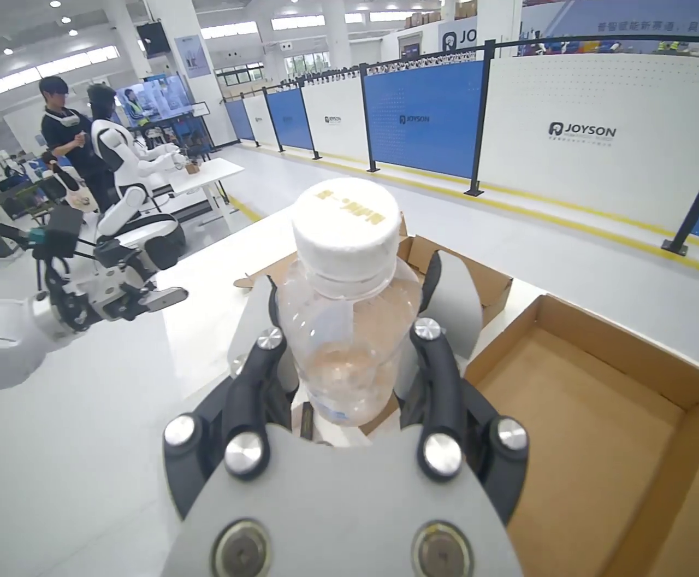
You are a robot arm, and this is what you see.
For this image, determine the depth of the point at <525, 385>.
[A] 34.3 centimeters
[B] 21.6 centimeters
A
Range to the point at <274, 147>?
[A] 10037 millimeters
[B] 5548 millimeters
B
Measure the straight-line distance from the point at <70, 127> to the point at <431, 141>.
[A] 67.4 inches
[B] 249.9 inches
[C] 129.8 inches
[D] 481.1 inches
C
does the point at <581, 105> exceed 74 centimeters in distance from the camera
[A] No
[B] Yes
B
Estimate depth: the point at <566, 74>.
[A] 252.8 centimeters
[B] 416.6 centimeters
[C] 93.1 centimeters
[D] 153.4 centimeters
D
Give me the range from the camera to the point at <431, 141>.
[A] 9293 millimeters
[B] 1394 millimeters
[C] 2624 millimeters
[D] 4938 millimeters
C
